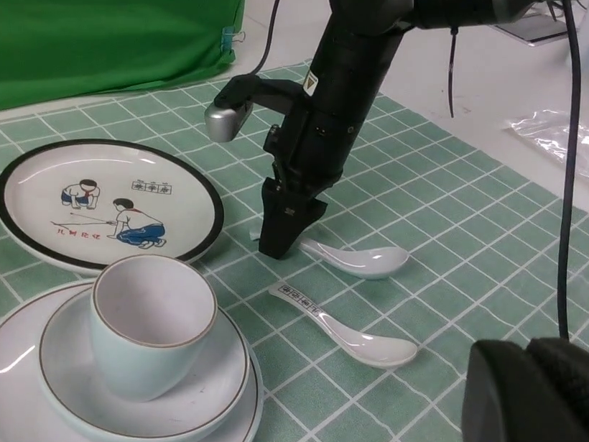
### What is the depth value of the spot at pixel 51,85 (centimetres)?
68.8 cm

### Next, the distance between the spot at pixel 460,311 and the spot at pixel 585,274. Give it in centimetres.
18.8 cm

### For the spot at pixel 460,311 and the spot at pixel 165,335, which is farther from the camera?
the spot at pixel 460,311

